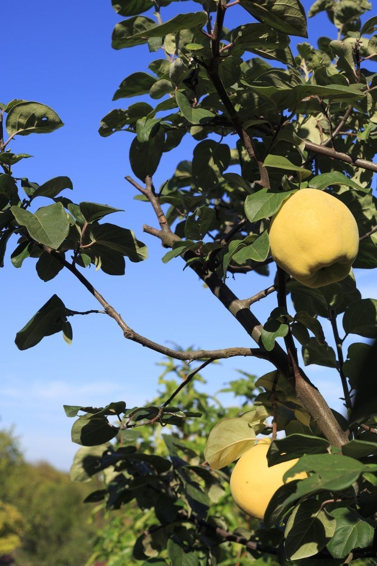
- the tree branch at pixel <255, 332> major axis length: 13 inches
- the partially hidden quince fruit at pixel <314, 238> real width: 3 inches
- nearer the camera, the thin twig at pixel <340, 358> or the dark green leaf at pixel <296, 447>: The dark green leaf
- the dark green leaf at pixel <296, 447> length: 4 inches
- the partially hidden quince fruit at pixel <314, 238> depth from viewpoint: 28 inches
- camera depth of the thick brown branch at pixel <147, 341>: 30 inches
